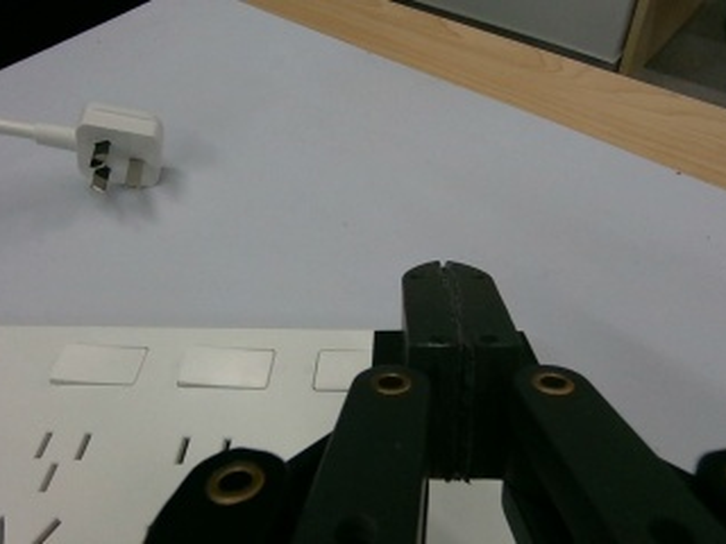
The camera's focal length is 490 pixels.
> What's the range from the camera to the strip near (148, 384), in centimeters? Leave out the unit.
16.3
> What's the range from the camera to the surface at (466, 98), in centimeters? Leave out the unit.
27.8
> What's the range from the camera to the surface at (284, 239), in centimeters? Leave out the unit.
22.8
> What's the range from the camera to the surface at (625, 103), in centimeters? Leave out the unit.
28.9
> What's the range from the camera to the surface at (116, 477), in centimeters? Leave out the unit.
14.5
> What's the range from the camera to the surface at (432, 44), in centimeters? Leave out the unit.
35.7
